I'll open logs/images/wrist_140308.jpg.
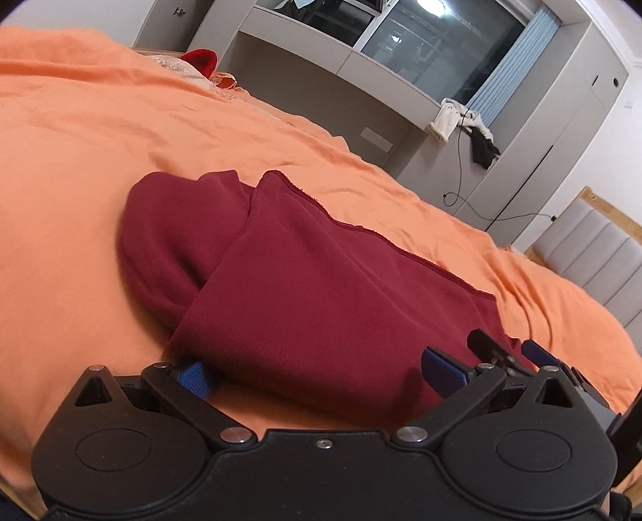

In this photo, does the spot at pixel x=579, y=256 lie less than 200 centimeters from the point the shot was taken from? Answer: Yes.
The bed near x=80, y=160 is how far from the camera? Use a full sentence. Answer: From the lens, the bed near x=80, y=160 is about 16 centimeters away.
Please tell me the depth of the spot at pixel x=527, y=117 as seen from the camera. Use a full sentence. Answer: From the lens, the spot at pixel x=527, y=117 is about 147 centimeters away.
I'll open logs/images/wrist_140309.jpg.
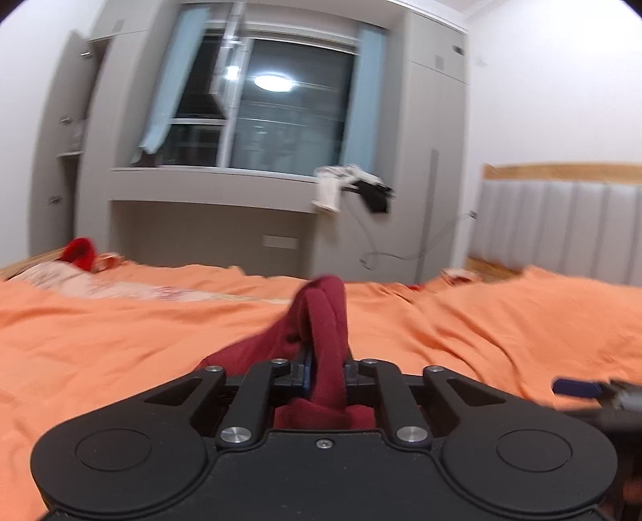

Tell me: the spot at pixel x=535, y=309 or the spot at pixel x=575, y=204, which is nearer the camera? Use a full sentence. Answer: Depth-wise, of the spot at pixel x=535, y=309 and the spot at pixel x=575, y=204, the nearer is the spot at pixel x=535, y=309.
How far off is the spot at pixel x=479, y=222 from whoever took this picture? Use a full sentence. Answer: From the lens, the spot at pixel x=479, y=222 is about 145 centimeters away.
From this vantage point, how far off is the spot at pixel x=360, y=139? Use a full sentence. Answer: The estimated depth of the spot at pixel x=360, y=139 from the camera is 220 centimeters.
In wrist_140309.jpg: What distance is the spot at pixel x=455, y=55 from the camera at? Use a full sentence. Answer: The distance between the lens and the spot at pixel x=455, y=55 is 176 centimeters.
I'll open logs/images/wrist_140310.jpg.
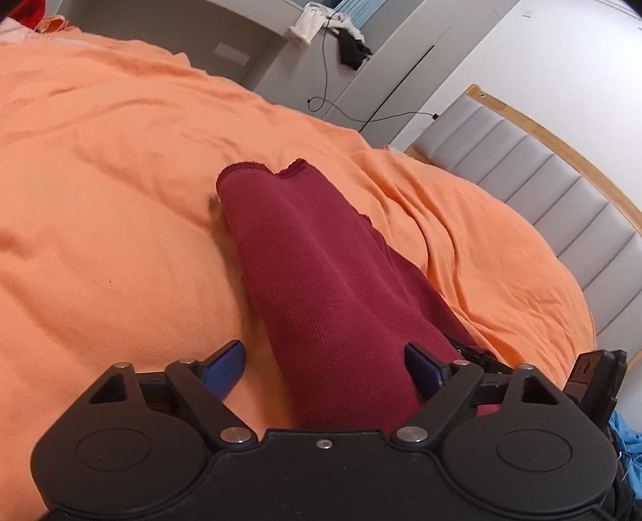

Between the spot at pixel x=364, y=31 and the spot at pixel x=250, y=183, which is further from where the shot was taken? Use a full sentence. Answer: For the spot at pixel x=250, y=183 versus the spot at pixel x=364, y=31, the deeper object is the spot at pixel x=364, y=31.
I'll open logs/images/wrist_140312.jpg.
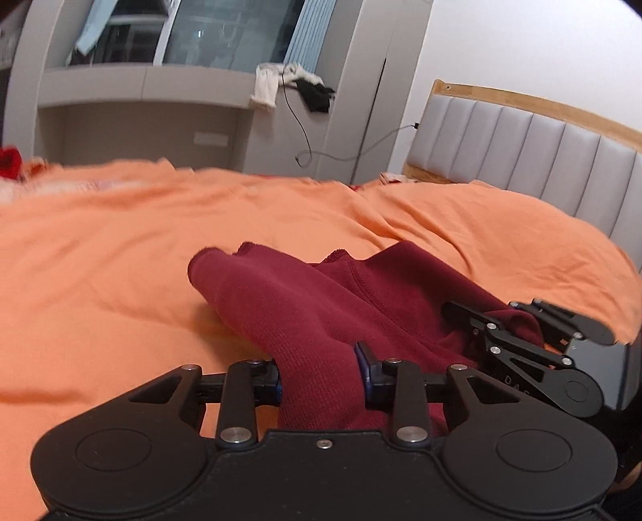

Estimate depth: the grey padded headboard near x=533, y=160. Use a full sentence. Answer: The grey padded headboard near x=533, y=160 is at a depth of 92 centimeters.
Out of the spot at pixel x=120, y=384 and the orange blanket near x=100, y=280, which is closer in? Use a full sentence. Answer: Comparing the spot at pixel x=120, y=384 with the orange blanket near x=100, y=280, the nearer to the camera is the spot at pixel x=120, y=384.
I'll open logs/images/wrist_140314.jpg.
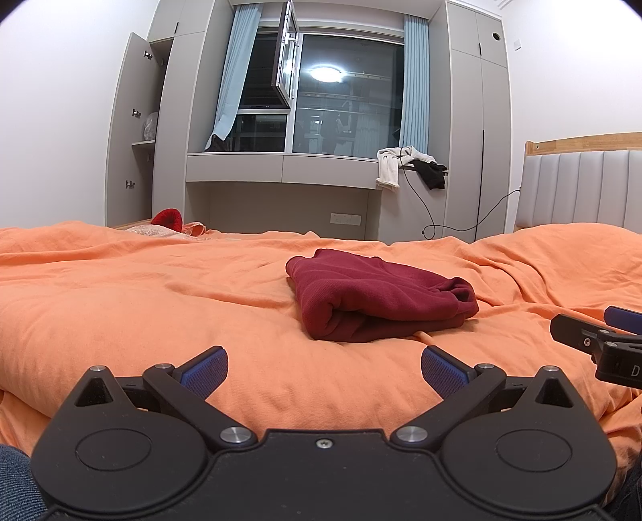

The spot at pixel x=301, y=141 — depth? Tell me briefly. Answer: The depth of the spot at pixel x=301, y=141 is 259 centimeters.
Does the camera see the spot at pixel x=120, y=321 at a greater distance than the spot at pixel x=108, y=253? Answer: No.
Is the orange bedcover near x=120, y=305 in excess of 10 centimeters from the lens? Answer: Yes.
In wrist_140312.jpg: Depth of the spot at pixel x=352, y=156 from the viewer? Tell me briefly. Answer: The spot at pixel x=352, y=156 sits 190 centimeters from the camera.
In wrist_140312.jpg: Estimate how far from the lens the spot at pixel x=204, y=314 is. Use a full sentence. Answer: Relative to the camera, the spot at pixel x=204, y=314 sits at a depth of 25 centimeters.
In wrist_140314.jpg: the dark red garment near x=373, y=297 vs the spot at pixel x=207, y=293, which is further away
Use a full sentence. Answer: When the dark red garment near x=373, y=297 and the spot at pixel x=207, y=293 are compared by camera distance, the farther is the spot at pixel x=207, y=293.
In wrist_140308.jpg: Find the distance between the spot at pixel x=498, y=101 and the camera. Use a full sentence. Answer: Measured from the camera, the spot at pixel x=498, y=101 is 178 centimeters away.
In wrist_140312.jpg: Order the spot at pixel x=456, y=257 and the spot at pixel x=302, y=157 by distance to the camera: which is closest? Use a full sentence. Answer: Depth-wise, of the spot at pixel x=456, y=257 and the spot at pixel x=302, y=157, the nearer is the spot at pixel x=456, y=257.
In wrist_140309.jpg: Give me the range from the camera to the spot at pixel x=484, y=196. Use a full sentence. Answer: The estimated depth of the spot at pixel x=484, y=196 from the camera is 143 centimeters.
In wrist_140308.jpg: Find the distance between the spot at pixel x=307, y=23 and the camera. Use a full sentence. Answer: Measured from the camera, the spot at pixel x=307, y=23 is 183 centimeters away.
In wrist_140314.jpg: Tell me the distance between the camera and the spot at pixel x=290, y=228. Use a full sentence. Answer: In camera coordinates, the spot at pixel x=290, y=228 has a depth of 251 centimeters.
